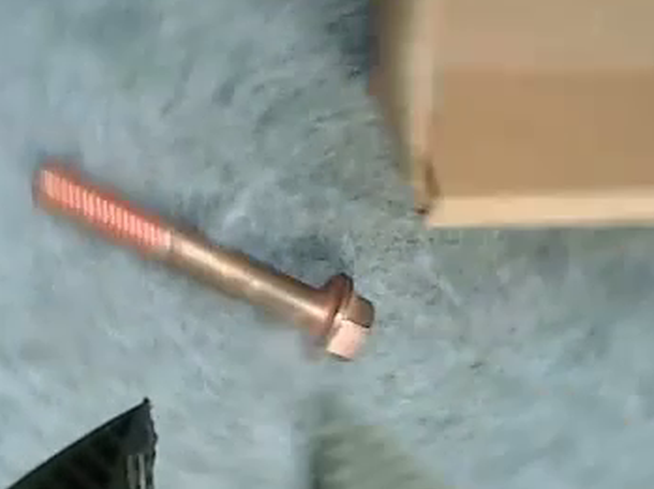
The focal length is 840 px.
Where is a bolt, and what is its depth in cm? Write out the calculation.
Location: (195, 255)
Edges: (42, 165), (370, 332)
Apparent size = sqrt((370 - 42)^2 + (332 - 165)^2) = 368 px
Actual size: about 8.0 cm
Depth = focal length * actual size / apparent size = 840 * 8.0 / 368 = 18.3 cm
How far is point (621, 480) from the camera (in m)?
0.208
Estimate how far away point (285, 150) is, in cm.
17.0
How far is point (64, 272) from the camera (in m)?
0.189
